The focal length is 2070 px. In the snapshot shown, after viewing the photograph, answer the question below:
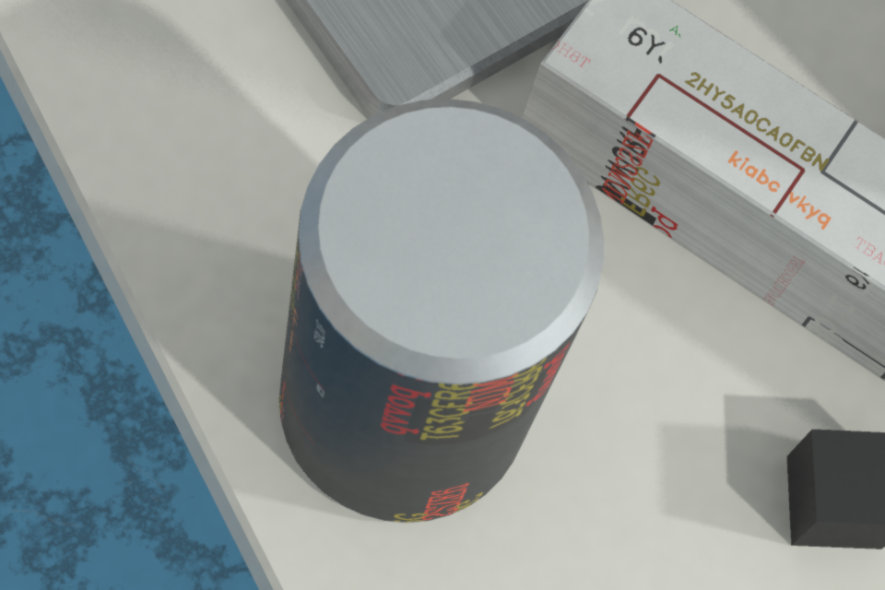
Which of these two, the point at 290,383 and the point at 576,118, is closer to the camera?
the point at 290,383

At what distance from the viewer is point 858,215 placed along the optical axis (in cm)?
53.7

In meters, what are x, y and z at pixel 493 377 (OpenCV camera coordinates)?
(0.011, 0.017, 0.433)

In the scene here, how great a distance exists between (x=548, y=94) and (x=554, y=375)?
0.359 ft

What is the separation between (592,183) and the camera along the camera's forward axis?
58.1cm

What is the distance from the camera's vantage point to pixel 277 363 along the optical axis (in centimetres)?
55.3

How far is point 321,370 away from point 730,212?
0.14 meters

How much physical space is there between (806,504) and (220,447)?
154mm

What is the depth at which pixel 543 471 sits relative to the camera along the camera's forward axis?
0.55 metres

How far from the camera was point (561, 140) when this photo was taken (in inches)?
22.48

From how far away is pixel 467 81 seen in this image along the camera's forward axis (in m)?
0.58

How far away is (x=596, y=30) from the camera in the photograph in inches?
21.60

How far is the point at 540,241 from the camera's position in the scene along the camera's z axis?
1.446 feet

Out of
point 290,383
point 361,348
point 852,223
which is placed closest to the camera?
point 361,348

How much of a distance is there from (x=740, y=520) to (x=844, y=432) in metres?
0.04

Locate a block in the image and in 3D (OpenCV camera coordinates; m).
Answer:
(837, 489), at (0.102, 0.050, 0.531)

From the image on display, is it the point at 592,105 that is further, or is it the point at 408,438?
the point at 592,105

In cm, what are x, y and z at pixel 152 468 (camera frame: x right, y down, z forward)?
(-16.8, 10.1, 119.7)
